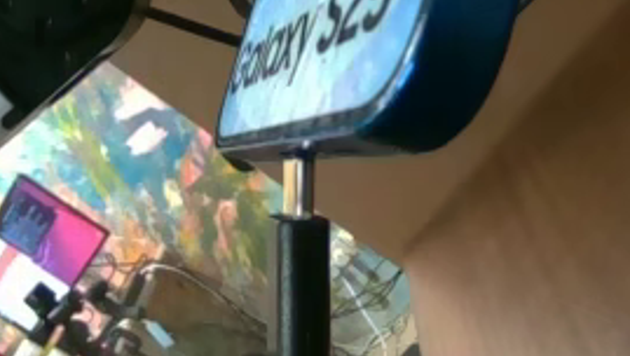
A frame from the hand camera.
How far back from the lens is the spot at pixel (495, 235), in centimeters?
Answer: Roughly 71.9 centimeters.
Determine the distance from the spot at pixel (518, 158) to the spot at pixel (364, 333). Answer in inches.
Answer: Around 70.3 inches, point to point.
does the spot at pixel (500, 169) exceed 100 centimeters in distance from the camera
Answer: nope
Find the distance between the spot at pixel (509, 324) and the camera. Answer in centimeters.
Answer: Roughly 61.9 centimeters.
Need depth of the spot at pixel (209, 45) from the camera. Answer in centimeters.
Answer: 78.1 centimeters.
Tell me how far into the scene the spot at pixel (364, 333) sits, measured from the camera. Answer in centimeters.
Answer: 247.7 centimeters from the camera.
